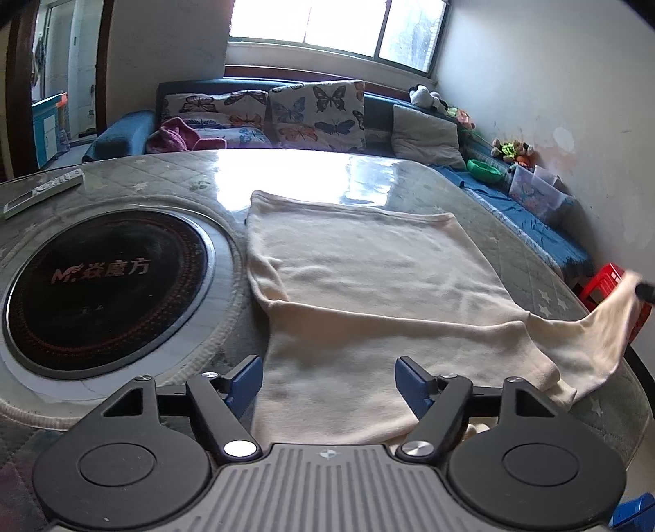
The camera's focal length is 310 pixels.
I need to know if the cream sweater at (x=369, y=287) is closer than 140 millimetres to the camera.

No.

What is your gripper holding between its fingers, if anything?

The gripper isn't holding anything between its fingers.

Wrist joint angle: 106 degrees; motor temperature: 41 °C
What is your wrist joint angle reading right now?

106 degrees

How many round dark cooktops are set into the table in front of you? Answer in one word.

One

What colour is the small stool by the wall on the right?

Red

